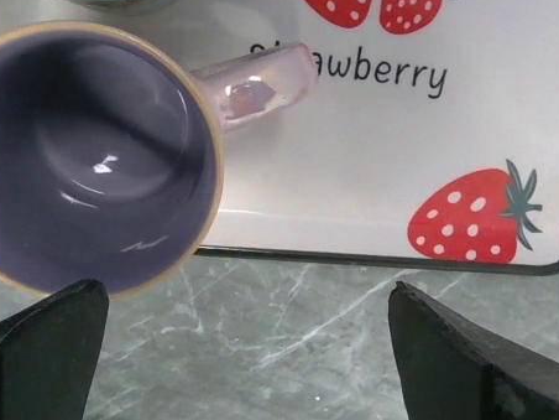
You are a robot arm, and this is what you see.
Input: From the wrist camera view, how far is the strawberry tray @ 548,112 from the fingertips, in centimeters? Round it. Tell me briefly.
Output: About 24 cm from the strawberry tray @ 548,112.
